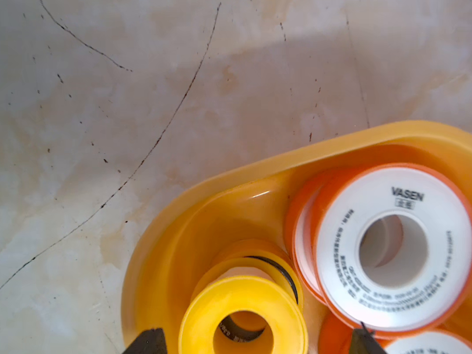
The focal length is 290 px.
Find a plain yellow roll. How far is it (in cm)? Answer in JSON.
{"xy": [197, 341], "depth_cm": 12.6}
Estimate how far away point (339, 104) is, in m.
0.168
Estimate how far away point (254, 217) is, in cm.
16.7
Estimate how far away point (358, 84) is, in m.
0.168
